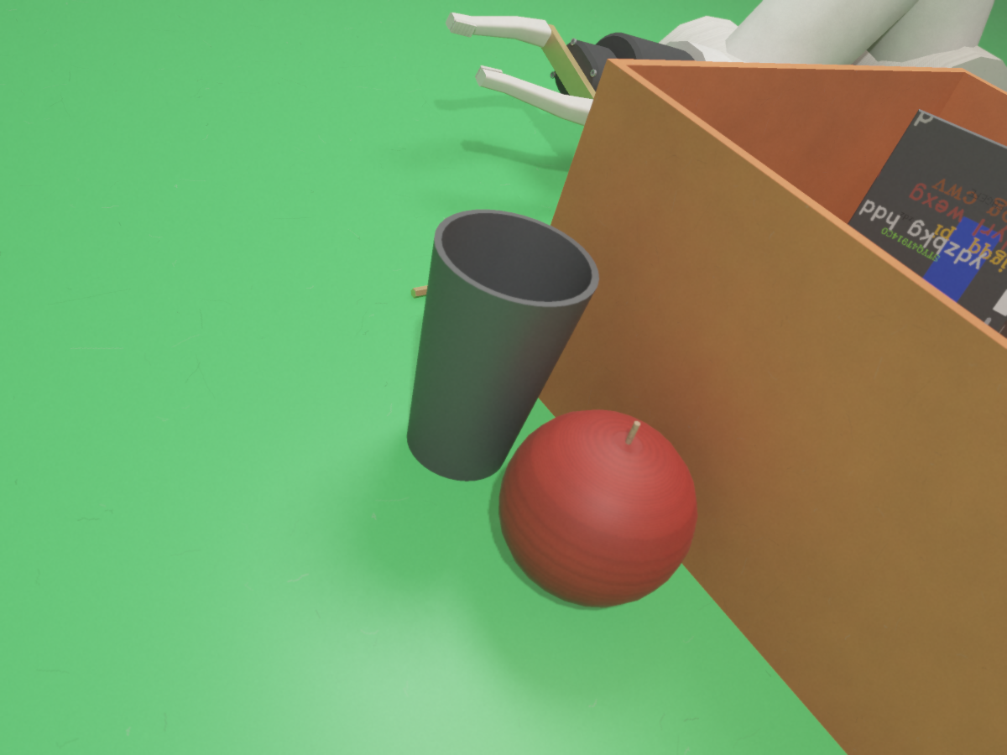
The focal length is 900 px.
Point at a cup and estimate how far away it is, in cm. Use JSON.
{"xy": [491, 335], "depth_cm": 35.1}
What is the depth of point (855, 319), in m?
0.316
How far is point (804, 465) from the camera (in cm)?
34.5
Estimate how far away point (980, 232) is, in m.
0.333
